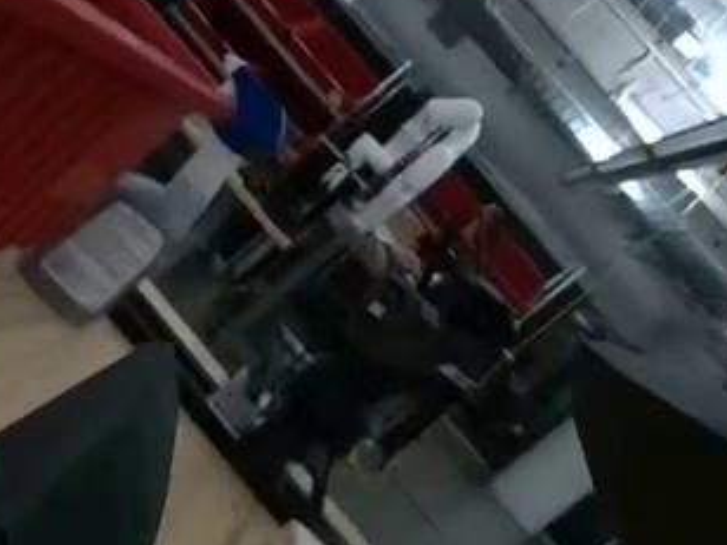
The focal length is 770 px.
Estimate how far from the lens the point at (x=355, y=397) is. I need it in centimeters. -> Approximately 76.6 cm.
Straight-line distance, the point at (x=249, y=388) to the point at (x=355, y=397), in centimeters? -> Straight line: 16.7 cm.
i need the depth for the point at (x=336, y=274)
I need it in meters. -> The point at (x=336, y=274) sits about 3.170 m away.
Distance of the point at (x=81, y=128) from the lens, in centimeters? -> Somewhere near 48.2 cm.
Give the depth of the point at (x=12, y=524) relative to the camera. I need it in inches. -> Around 2.3 in.
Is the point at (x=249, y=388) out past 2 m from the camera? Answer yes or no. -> no
